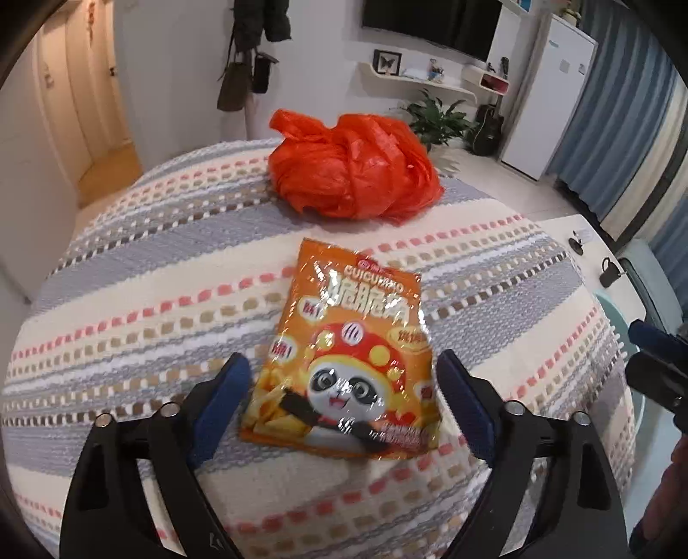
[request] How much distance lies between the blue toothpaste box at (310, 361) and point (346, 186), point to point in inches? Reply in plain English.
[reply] This photo doesn't show any blue toothpaste box.
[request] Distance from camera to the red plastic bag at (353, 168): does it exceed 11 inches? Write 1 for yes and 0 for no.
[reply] 0
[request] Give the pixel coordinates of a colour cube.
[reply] I don't see the colour cube anywhere in the frame.
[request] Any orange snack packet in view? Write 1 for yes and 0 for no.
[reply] 1
